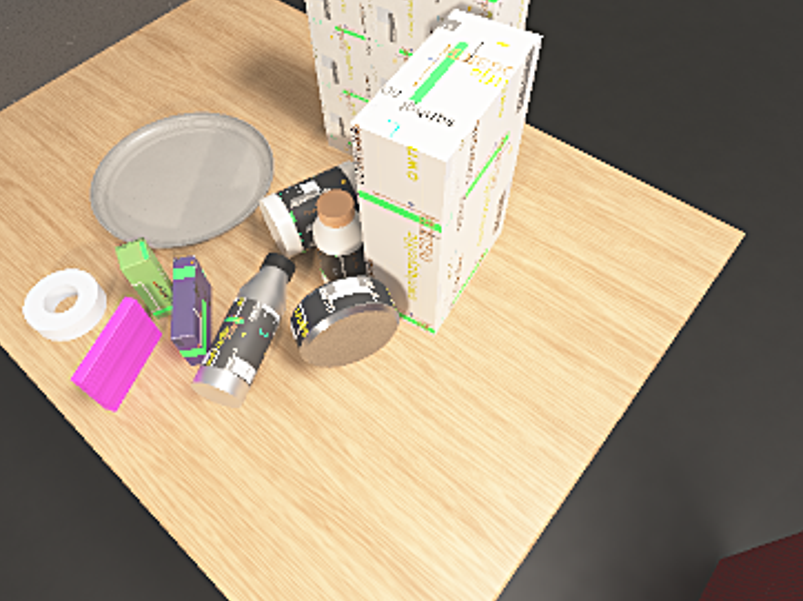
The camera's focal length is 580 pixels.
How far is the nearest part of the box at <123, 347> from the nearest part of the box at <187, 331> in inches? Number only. 1.0
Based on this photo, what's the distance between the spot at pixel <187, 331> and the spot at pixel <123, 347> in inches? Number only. 2.2
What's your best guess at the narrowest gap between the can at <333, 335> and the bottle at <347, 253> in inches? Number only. 1.4
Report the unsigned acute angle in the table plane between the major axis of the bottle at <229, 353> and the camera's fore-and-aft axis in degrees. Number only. 17
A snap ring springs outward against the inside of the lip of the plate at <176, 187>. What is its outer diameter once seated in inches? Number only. 7.4
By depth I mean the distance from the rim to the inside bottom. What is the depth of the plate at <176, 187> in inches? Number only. 0.5
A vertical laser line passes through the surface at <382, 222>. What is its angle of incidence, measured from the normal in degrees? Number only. 90
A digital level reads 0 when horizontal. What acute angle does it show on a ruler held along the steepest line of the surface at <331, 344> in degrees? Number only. 90
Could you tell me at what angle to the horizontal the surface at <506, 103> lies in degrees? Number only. 89
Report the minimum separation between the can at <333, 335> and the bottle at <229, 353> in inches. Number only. 0.9
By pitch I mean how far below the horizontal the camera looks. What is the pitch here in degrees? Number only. 58
